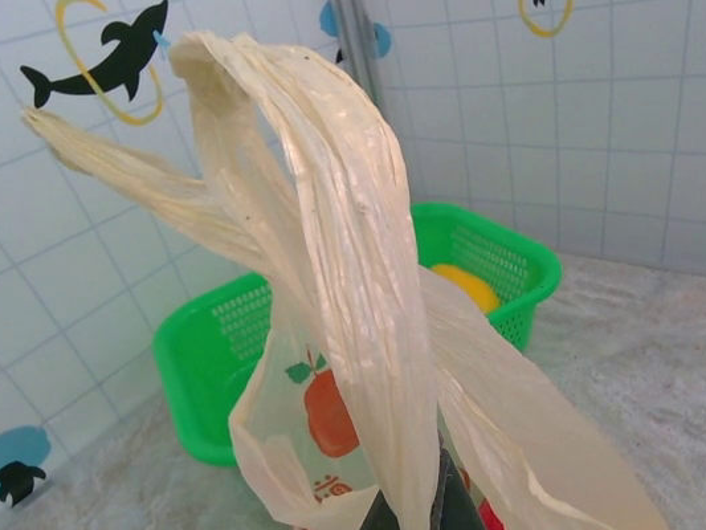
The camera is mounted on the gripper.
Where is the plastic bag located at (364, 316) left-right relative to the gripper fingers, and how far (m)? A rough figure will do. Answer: left by 0.01
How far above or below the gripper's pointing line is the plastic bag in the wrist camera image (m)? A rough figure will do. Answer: up by 0.03
